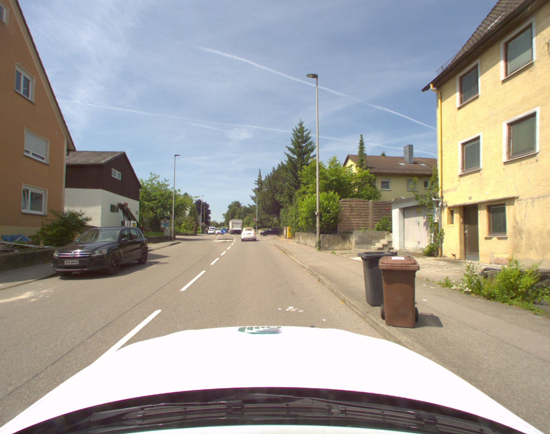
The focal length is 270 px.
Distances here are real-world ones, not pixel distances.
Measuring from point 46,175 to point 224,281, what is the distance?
13845 millimetres

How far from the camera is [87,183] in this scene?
2117 centimetres

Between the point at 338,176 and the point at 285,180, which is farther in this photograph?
the point at 285,180

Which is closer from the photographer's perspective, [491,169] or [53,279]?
[53,279]

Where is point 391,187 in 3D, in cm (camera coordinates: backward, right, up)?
(-3091, 1278, 315)

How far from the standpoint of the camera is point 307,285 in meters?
6.77

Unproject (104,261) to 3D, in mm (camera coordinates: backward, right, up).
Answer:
(-7978, -5386, -1395)

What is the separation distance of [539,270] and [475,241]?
16.7ft

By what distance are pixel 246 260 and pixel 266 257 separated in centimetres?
138

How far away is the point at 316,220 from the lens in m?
15.5

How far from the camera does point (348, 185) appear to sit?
20.9 metres

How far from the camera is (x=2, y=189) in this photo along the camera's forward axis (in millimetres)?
11102

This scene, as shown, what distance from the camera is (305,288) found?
21.1 ft

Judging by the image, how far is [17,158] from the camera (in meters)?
12.0

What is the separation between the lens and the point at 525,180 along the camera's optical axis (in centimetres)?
798

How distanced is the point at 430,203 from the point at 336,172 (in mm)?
9150

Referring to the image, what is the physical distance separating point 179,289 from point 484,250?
946 centimetres

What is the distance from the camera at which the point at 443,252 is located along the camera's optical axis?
429 inches

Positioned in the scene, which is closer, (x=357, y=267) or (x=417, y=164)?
(x=357, y=267)

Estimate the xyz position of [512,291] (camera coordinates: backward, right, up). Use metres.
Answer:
(-4.92, 4.08, -1.29)

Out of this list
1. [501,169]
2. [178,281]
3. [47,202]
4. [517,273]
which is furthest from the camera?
[47,202]

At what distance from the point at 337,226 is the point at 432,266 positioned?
7.37m

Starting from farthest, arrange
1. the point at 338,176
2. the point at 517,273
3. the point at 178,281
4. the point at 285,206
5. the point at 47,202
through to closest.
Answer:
the point at 285,206
the point at 338,176
the point at 47,202
the point at 178,281
the point at 517,273
